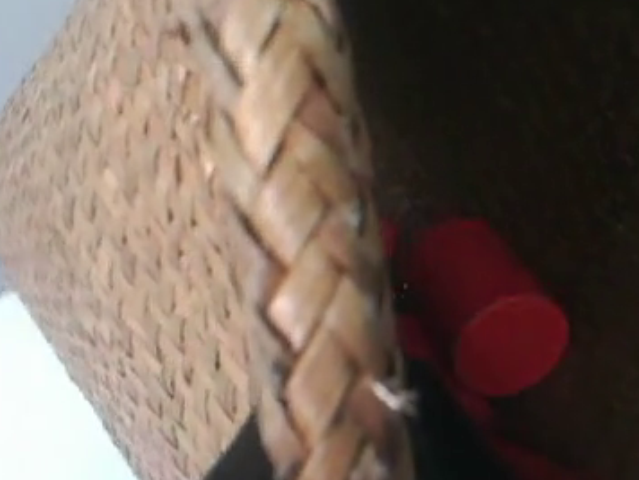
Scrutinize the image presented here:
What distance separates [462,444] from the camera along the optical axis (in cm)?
9.3

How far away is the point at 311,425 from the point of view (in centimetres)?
7.8

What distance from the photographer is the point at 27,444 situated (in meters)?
0.624

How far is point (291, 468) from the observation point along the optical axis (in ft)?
0.260

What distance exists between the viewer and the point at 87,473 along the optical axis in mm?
598

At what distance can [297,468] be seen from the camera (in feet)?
0.259

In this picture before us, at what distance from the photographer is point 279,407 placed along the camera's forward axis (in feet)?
0.255

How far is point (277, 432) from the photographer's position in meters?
0.079
